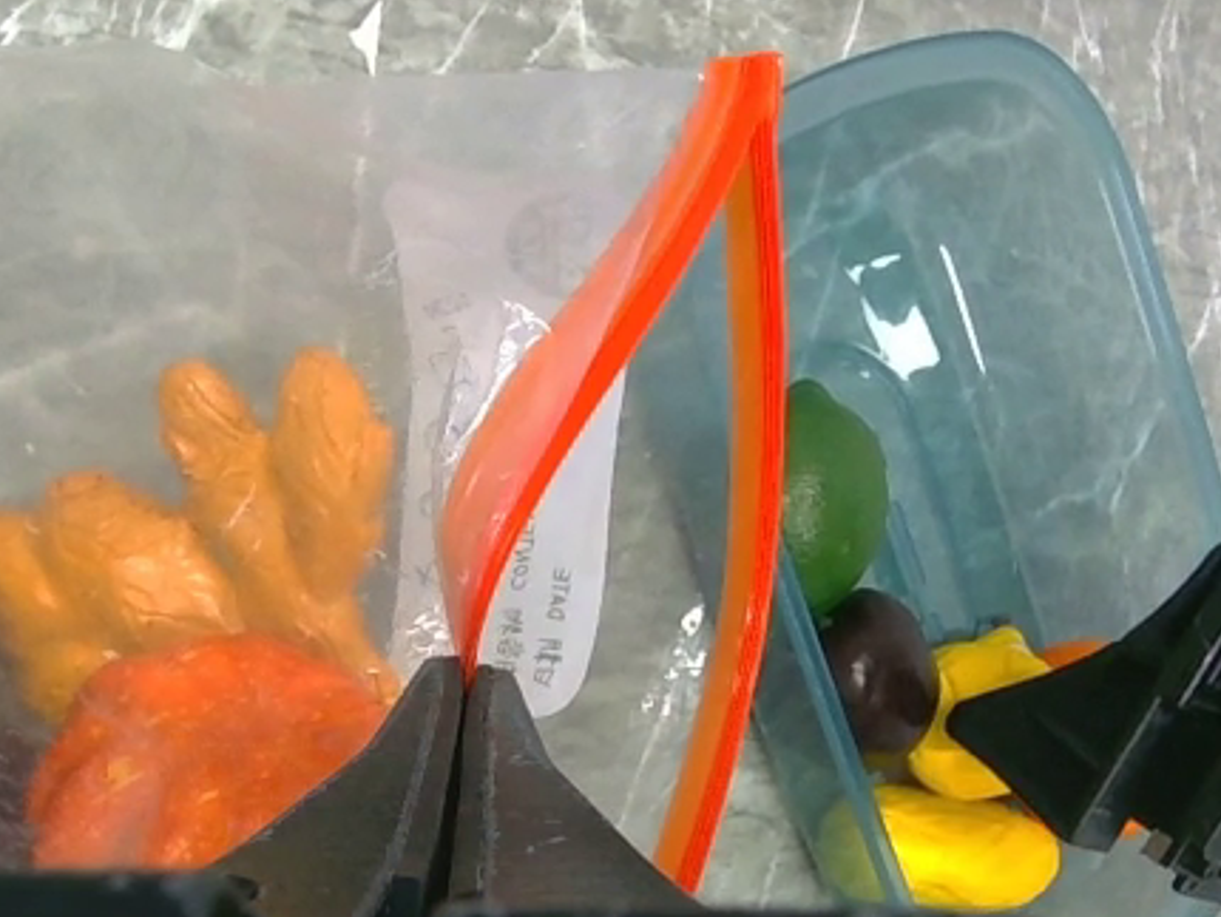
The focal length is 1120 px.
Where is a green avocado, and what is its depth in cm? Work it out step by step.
Position in the image: (836, 472)
Edge pixels: (836, 401), (836, 603)
Size in the image = 603 - 401 = 202 px
Real size ≈ 7.1 cm
Depth = focal length × real size / size in the image = 1120 × 7.1 / 202 = 39.4 cm
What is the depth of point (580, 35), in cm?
41.3
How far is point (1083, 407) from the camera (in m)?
0.555
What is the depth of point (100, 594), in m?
0.281
